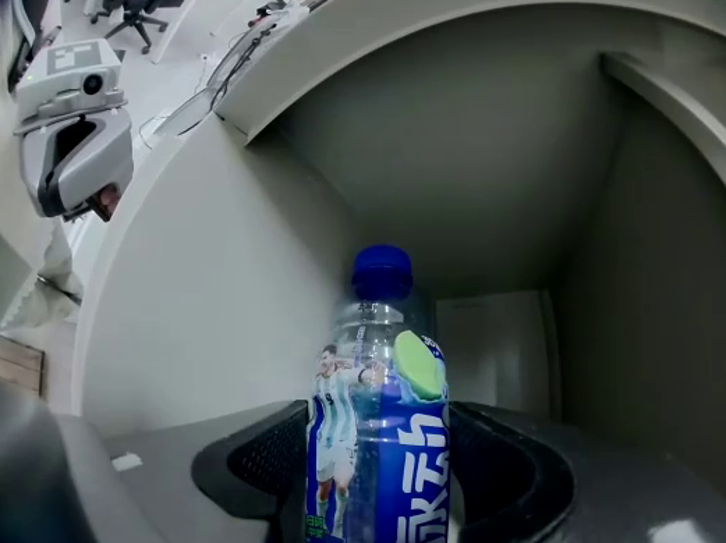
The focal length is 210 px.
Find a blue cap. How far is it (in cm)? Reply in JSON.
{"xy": [382, 269], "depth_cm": 11.0}
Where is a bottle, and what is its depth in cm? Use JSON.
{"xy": [357, 482], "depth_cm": 6.1}
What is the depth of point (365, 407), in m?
0.074
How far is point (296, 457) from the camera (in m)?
0.072
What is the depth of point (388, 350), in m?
0.085
